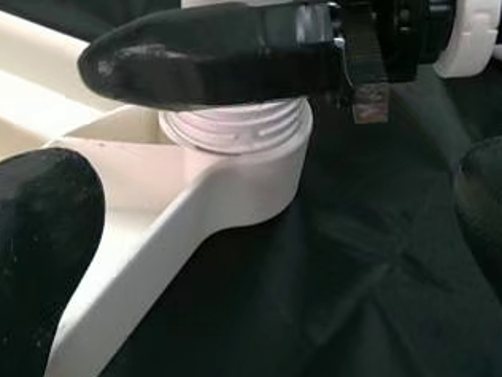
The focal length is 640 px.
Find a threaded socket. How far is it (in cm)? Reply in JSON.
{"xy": [234, 140], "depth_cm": 19.6}
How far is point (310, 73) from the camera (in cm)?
15.1
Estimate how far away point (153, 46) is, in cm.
14.7
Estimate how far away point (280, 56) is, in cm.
14.7
